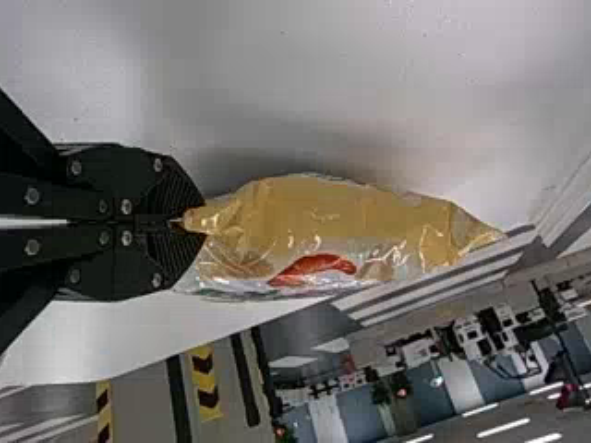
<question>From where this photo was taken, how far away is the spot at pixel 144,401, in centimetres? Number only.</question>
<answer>233.2</answer>
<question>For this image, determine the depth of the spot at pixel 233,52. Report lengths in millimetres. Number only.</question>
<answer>186</answer>
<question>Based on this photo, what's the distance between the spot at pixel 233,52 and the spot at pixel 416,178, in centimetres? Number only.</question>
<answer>21.6</answer>
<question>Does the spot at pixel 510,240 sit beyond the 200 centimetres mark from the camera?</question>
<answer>Yes</answer>
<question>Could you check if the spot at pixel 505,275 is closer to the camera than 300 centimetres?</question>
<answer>No</answer>
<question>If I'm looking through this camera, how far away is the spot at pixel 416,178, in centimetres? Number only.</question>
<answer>34.9</answer>
